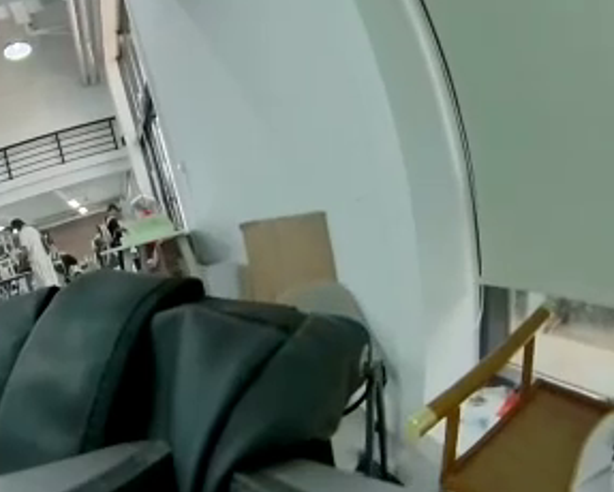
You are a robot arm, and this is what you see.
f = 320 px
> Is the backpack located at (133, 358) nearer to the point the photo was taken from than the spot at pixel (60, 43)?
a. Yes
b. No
a. Yes
